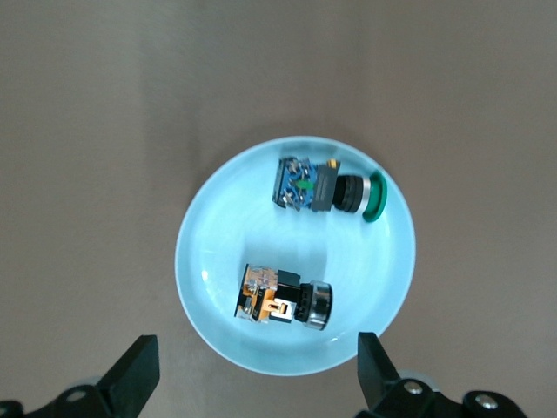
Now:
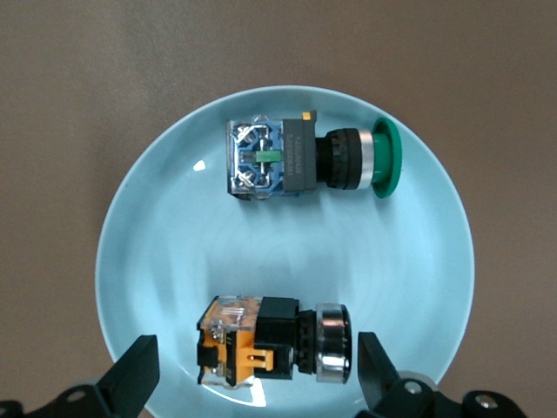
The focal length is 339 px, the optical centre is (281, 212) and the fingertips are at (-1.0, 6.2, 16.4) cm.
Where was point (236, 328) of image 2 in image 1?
[266, 287]
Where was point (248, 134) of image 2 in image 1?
[295, 168]
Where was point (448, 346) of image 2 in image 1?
[385, 319]
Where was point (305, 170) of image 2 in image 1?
[326, 198]
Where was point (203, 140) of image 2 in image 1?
[259, 159]
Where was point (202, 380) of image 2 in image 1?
[236, 314]
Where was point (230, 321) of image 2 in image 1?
[260, 282]
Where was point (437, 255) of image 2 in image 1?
[391, 263]
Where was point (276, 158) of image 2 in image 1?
[310, 186]
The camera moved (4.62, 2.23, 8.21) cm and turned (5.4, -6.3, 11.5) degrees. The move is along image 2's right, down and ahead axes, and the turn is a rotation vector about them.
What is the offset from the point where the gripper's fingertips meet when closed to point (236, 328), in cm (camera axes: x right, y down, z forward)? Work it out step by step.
Match in image 1: (266, 287)
Lens distortion: small
Without the rotation = (266, 287) rotated by (-5.4, 6.3, -11.5) degrees = (322, 319)
Shift in x = 322 − 236 = 86 px
Pixels from centre = 322 − 281 = 41 px
Depth = (focal length × move right − pixels from centre × move ahead) ÷ shift = (339 × 4.62 − 41 × 8.21) ÷ 86 = (1566.18 − 336.61) ÷ 86 = 1229.57 ÷ 86 = 14.3 cm
Right of the camera = (x − centre x) × depth ÷ focal length = (236 − 281) × 14.3 ÷ 339 = -1.9 cm
Down from the camera = (y − centre y) × depth ÷ focal length = (328 − 212) × 14.3 ÷ 339 = 4.9 cm
From the fingertips = (right, down, depth) − fingertips = (-1.9, 4.9, 14.3) − (-1.0, 6.2, 16.4) = (-0.9, -1.3, -2.1) cm
Between the fingers? maybe
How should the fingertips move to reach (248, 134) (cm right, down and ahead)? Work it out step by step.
Match in image 1: (295, 168)
Lens distortion: small
Without the rotation = (295, 168) rotated by (-5.4, 6.3, -11.5) degrees = (326, 194)
Shift in x = 326 − 248 = 78 px
Pixels from centre = 326 − 281 = 45 px
Depth = (focal length × move right − pixels from centre × move ahead) ÷ shift = (339 × 4.62 − 45 × 8.21) ÷ 78 = (1566.18 − 369.45) ÷ 78 = 1196.73 ÷ 78 = 15.3 cm
Right of the camera = (x − centre x) × depth ÷ focal length = (248 − 281) × 15.3 ÷ 339 = -1.5 cm
Down from the camera = (y − centre y) × depth ÷ focal length = (134 − 212) × 15.3 ÷ 339 = -3.5 cm
From the fingertips = (right, down, depth) − fingertips = (-1.5, -3.5, 15.3) − (-1.0, 6.2, 16.4) = (-0.5, -9.7, -1.1) cm
Between the fingers? no
